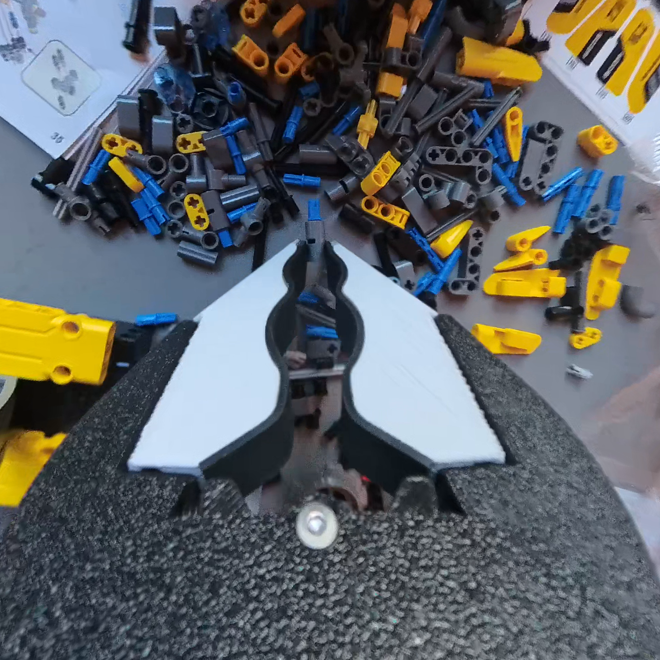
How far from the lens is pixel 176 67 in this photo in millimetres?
137

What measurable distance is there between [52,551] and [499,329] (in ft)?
0.600

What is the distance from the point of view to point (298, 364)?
17.6 centimetres

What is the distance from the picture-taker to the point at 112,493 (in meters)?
0.062

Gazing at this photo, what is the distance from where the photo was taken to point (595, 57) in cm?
16.5

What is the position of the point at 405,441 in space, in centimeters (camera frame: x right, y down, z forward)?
(1.3, 1.9, 7.0)

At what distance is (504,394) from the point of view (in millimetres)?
79

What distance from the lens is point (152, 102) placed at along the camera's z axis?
13.7cm

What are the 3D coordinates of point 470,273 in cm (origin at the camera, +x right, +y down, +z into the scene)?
(6.6, -2.8, 17.7)

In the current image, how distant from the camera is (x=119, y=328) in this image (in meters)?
0.150

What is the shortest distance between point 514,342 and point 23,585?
19.1cm

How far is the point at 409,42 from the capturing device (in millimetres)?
143

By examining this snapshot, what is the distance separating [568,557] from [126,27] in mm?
198

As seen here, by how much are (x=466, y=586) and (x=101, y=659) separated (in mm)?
42

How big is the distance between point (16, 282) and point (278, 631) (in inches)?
6.70

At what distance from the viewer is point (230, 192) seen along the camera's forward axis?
15.0cm

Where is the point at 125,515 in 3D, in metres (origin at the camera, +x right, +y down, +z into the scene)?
(-0.031, 0.027, 0.059)
